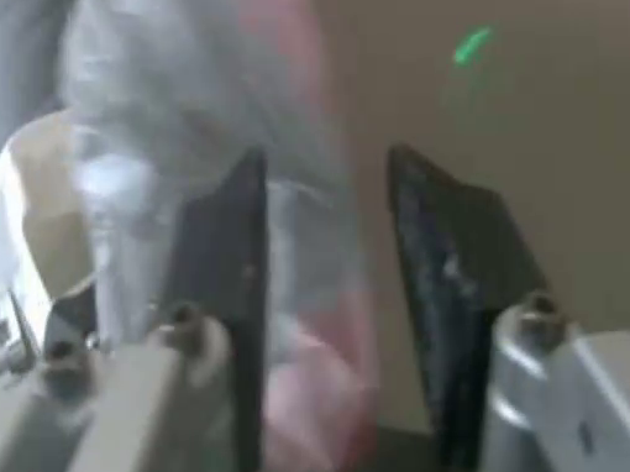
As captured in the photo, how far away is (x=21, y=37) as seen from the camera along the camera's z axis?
71.3cm

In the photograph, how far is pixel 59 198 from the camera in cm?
46.6

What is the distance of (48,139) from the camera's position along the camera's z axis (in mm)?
472

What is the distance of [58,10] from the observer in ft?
2.369

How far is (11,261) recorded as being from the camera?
18.12 inches

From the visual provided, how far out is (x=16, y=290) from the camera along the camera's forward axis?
0.466m
